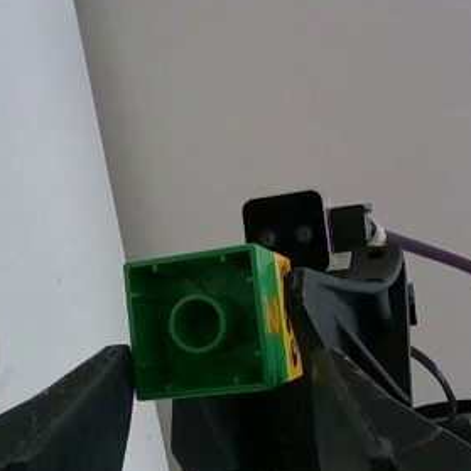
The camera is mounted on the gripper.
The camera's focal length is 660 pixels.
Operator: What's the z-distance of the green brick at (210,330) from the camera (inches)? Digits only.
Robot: 5.9
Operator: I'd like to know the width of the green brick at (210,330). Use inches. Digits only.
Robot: 1.4
